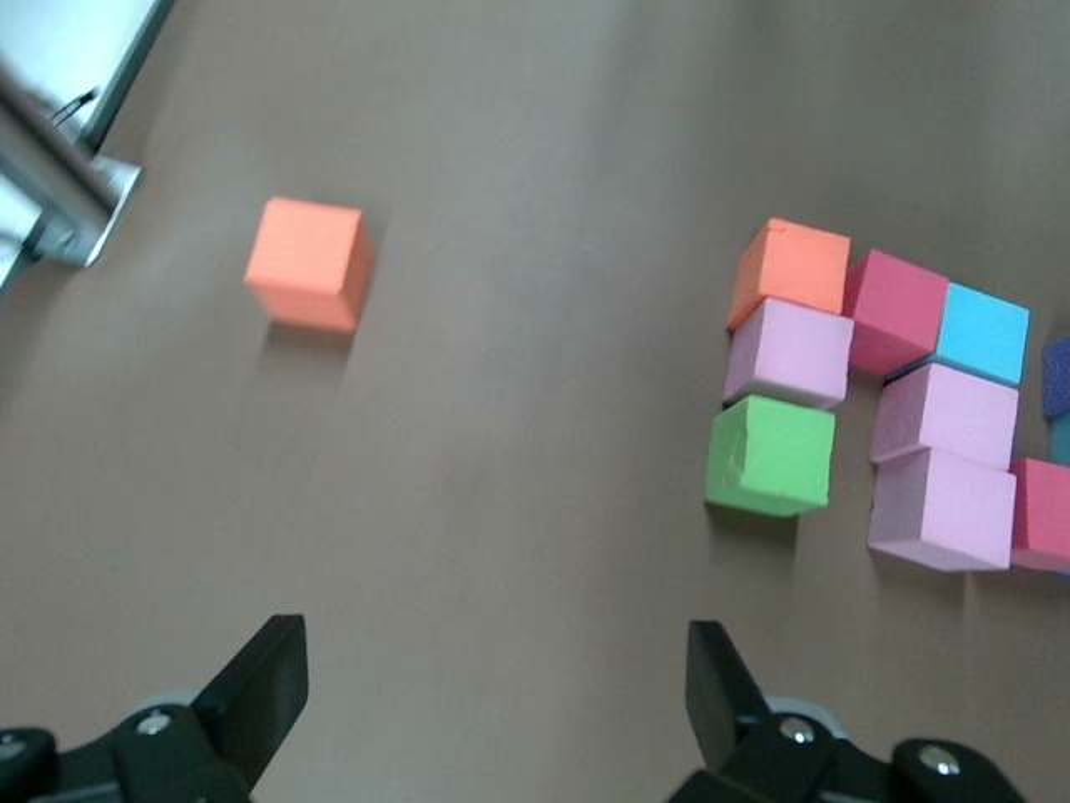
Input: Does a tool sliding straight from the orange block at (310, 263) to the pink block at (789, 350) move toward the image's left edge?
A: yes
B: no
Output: B
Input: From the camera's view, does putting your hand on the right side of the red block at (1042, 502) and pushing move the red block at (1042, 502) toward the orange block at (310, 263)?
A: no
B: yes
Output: B
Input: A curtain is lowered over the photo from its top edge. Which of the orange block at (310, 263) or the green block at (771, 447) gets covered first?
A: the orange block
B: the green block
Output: A
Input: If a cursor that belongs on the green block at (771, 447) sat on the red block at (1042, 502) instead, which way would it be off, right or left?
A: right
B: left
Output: A
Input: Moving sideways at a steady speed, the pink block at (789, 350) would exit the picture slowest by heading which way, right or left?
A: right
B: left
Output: B
